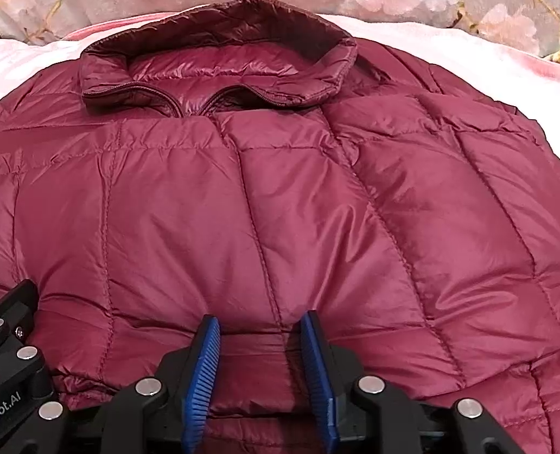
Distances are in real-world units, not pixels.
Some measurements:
range the point at <140, 187> to the point at <72, 159>: 5.1 centimetres
depth of the point at <435, 249>: 12.3 centimetres
the point at <475, 430>-the point at <72, 159> closer to camera: the point at <475, 430>
the point at <519, 91> depth beyond the point at <140, 187>: 16.0 centimetres
distance from camera to the point at <144, 343>: 9.8 centimetres
the point at <246, 46> depth: 26.1 centimetres
